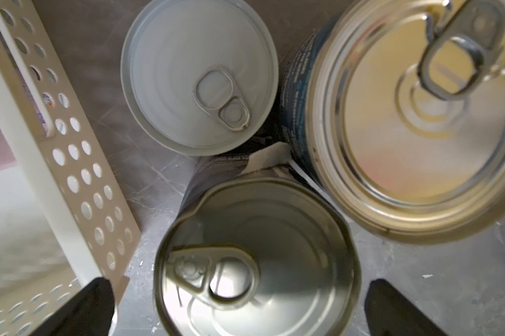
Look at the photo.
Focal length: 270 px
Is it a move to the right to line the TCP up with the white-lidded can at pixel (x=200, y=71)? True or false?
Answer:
False.
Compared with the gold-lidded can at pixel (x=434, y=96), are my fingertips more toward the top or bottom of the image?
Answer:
Bottom.
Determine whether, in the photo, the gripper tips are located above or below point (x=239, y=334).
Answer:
Above.
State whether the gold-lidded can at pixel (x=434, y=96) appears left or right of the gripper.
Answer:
right
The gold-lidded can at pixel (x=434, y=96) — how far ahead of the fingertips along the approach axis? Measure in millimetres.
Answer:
24
